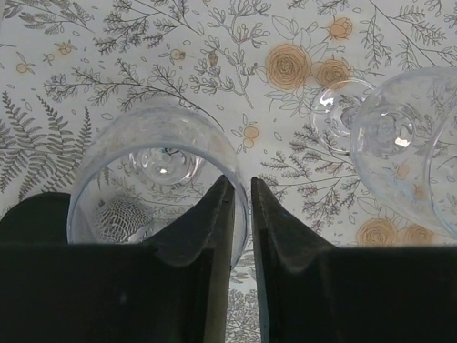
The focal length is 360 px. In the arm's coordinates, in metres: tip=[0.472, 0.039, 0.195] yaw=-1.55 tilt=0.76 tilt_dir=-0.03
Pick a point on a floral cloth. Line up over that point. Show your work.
Floral cloth: at (233, 17)
Going straight down, the gripper lands at: (235, 138)
Gap right in the picture ≈ -0.002 m
Gap up in the picture ≈ 0.103 m
Picture right, in the arm's axes = (cos(yaw), sin(yaw)) = (cos(-1.55), sin(-1.55)) = (0.021, -1.000)
Picture up, in the arm's axes = (-sin(yaw), cos(yaw)) = (1.000, 0.021)
Move = gap right × picture right + gap up × picture up = -0.002 × (0.021, -1.000) + 0.103 × (1.000, 0.021) = (0.103, 0.004) m
Target = tip + move = (0.472, 0.039) + (0.103, 0.004) = (0.575, 0.043) m
Length of the move = √(0.103² + 0.004²) = 0.103 m
Lined up before the move (within 0.02 m)? 0.103 ≥ 0.02, so no
